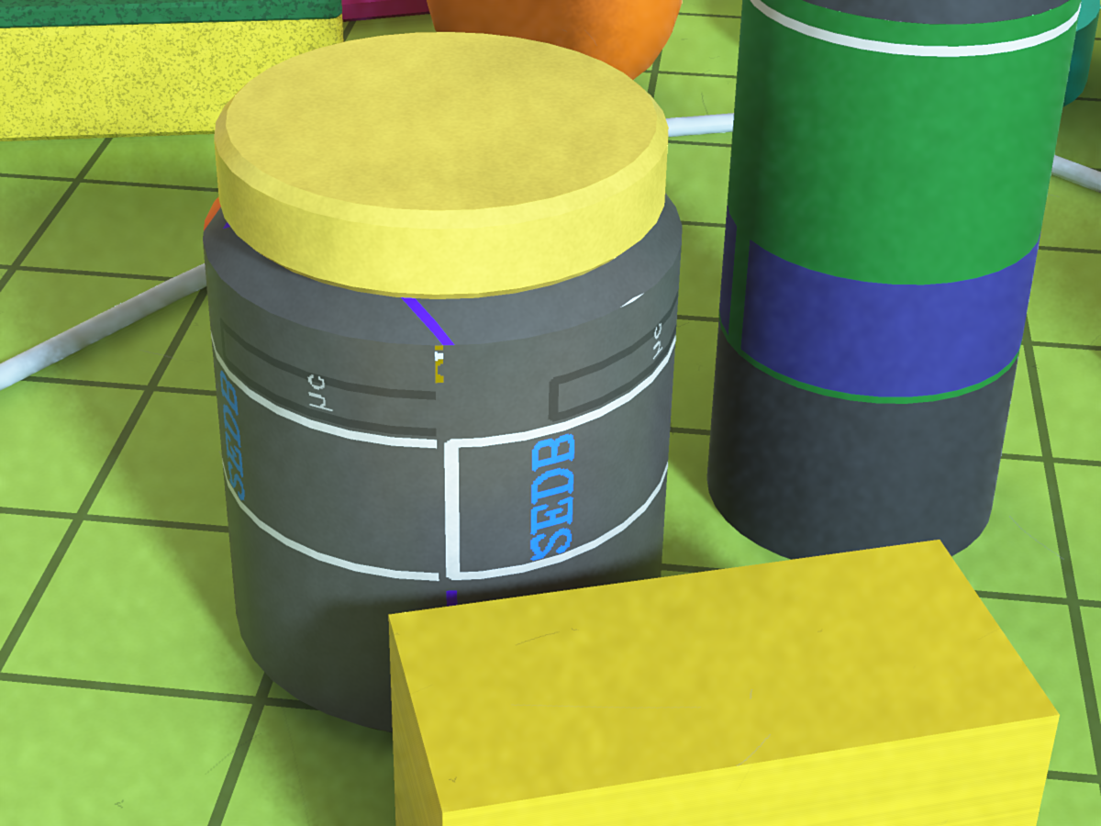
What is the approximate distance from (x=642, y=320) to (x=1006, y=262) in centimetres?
8.4

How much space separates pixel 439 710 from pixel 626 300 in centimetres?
7.1

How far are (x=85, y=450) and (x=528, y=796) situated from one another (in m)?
0.185

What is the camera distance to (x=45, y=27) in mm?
528

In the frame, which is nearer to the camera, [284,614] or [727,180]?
[284,614]

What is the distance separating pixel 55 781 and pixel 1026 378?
0.781ft

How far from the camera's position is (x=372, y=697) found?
33.1 cm

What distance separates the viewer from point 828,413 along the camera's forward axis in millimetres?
367

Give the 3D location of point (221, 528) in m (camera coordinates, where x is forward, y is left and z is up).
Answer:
(0.393, 0.067, -0.023)

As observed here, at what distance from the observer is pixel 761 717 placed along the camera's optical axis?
28.0 centimetres

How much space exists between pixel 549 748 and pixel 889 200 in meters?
0.124

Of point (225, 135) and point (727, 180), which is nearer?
point (225, 135)

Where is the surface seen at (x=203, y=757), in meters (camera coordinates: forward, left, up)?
(0.337, 0.061, -0.060)

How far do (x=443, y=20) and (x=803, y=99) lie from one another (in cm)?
23.1

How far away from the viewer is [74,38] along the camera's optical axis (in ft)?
1.737

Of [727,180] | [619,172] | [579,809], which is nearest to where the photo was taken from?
[579,809]

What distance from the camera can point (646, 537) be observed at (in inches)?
13.29

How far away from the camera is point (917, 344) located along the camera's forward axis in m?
0.356

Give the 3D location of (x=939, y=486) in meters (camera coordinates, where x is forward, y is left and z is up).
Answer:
(0.376, -0.076, -0.014)

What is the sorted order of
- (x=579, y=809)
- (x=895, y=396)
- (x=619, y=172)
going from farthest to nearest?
(x=895, y=396)
(x=619, y=172)
(x=579, y=809)

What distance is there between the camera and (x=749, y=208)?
0.361 meters

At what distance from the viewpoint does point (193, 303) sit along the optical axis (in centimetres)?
47.0
